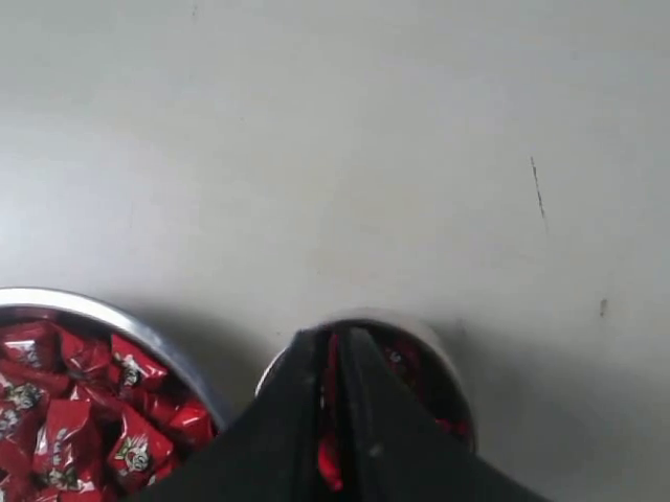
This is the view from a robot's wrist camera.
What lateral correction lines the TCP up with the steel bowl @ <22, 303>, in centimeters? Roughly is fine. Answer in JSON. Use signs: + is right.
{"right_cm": -13}
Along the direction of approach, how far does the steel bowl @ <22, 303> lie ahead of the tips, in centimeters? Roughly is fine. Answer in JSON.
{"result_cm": 9}
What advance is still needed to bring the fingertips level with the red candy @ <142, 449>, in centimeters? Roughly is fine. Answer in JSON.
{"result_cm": 7}
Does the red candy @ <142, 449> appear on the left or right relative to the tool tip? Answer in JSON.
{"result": "left"}
